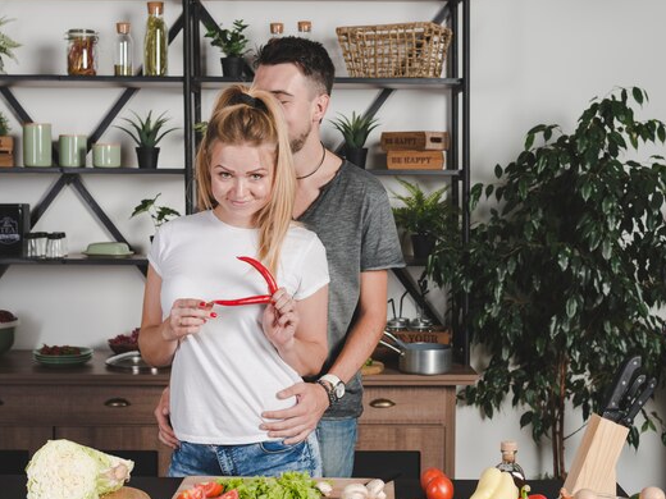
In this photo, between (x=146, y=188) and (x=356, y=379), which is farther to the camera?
(x=146, y=188)

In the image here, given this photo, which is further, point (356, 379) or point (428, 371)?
point (428, 371)

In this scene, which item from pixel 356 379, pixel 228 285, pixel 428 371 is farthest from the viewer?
pixel 428 371

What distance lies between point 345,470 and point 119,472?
726 millimetres

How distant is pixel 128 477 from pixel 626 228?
2417 millimetres

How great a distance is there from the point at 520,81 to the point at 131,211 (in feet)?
5.63

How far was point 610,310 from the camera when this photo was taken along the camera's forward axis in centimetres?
361

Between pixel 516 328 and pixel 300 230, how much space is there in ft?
5.81

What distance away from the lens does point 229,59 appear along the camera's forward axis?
3.77 meters

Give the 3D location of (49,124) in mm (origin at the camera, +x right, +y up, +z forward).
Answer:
(-1133, 499, 3865)

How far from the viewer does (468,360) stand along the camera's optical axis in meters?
3.76

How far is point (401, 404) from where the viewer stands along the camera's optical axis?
11.9 ft

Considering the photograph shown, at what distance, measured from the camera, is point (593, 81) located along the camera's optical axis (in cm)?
408

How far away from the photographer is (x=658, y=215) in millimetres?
3630

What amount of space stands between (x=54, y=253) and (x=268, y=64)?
5.96ft

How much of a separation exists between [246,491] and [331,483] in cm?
18

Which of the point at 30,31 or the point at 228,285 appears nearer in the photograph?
the point at 228,285

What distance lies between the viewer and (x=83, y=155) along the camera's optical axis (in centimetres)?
387

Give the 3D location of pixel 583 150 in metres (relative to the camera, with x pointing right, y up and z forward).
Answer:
(0.91, 0.36, 3.56)

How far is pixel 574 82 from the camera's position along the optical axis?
160 inches

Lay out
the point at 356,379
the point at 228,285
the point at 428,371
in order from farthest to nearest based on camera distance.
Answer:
the point at 428,371, the point at 356,379, the point at 228,285

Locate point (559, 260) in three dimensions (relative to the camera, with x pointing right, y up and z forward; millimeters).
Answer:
(803, -39, 3472)

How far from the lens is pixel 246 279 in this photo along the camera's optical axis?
6.37 ft
